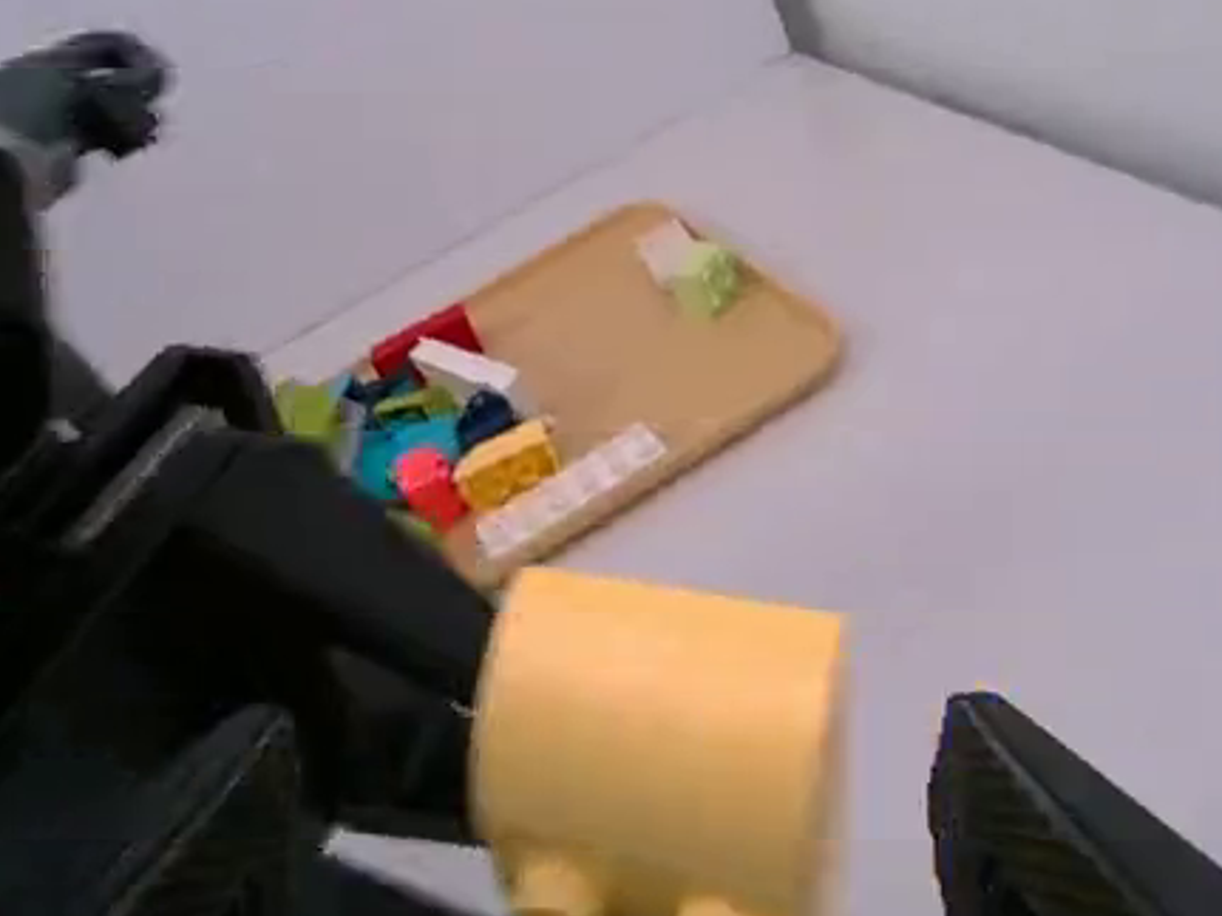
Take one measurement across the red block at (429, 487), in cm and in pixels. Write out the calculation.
True size ≈ 4.1 cm
Edge pixels: (412, 452), (448, 526)
Apparent size = √((448 - 412)² + (526 - 452)²) = 82 px
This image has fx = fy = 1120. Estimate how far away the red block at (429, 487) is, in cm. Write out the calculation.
Distance = focal length × true size / apparent size = 1120 × 4.1 / 82 = 56.0 cm
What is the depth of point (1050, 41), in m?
0.620
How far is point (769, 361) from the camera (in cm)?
56.3
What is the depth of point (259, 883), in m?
0.086
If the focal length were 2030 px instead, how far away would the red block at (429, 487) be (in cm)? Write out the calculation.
Distance = focal length × true size / apparent size = 2030 × 4.1 / 82 = 101.5 cm
